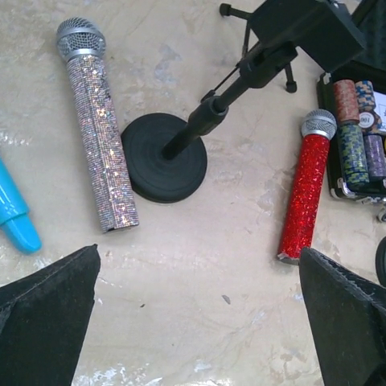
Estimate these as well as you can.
- Quick one: is the red microphone at (x=304, y=197) leftward of the tool tip?
(a) Yes
(b) No
- (b)
- camera to the red microphone at (x=304, y=197) distance pls
(a) 463 mm
(b) 243 mm
(c) 128 mm
- (a)
